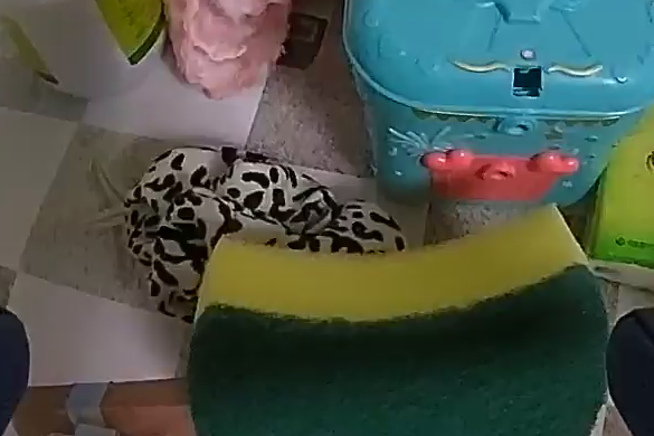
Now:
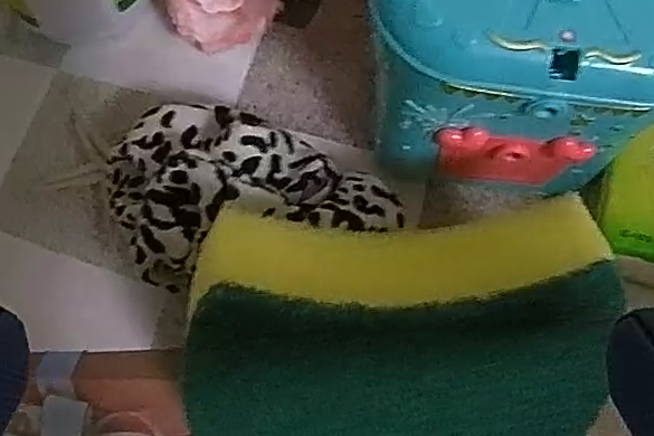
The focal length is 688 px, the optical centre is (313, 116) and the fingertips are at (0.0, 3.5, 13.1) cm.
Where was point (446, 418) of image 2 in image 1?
[438, 425]
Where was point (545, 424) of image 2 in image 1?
[537, 428]
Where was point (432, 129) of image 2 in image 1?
[418, 154]
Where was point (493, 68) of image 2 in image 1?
[459, 91]
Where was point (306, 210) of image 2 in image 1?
[308, 239]
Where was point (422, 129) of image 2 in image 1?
[409, 154]
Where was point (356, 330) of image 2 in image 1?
[342, 344]
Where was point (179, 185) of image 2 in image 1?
[186, 221]
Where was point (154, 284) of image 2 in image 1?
[171, 315]
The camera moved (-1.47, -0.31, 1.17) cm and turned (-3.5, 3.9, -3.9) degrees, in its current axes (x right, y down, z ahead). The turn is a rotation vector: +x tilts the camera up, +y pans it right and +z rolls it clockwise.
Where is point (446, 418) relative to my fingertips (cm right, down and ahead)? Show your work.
Same point in image 1: (438, 425)
Lens distortion: large, but it mostly cancels out here
Without the rotation = (438, 425) rotated by (3.5, -3.9, 3.9) degrees = (369, 379)
Parallax in x = 369 - 446 = -77 px
Pixels from centre = 369 - 313 = 56 px
Depth = (focal length × move right - pixels from centre × move ahead) / parallax = (688 × (-1.47) - 56 × 1.17) / (-77) = (-1011.36 - 65.52) / (-77) = -1076.88 / (-77) = 14.0 cm
Right of the camera ≈ 2.9 cm
Down from the camera ≈ 6.7 cm
Offset = (right, down, depth) - fingertips = (2.9, 6.7, 14.0) - (0.0, 3.5, 13.1) = (2.9, 3.2, 0.9) cm
Between the fingers? no
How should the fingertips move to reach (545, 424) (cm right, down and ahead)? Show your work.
Same point in image 1: (537, 428)
Lens distortion: large, but it mostly cancels out here
Without the rotation = (537, 428) rotated by (3.5, -3.9, 3.9) degrees = (462, 386)
Parallax in x = 462 - 545 = -83 px
Pixels from centre = 462 - 313 = 149 px
Depth = (focal length × move right - pixels from centre × move ahead) / parallax = (688 × (-1.47) - 149 × 1.17) / (-83) = (-1011.36 - 174.33) / (-83) = -1185.69 / (-83) = 14.3 cm
Right of the camera ≈ 5.4 cm
Down from the camera ≈ 7.2 cm
Offset = (right, down, depth) - fingertips = (5.4, 7.2, 14.3) - (0.0, 3.5, 13.1) = (5.4, 3.7, 1.2) cm
Between the fingers? no
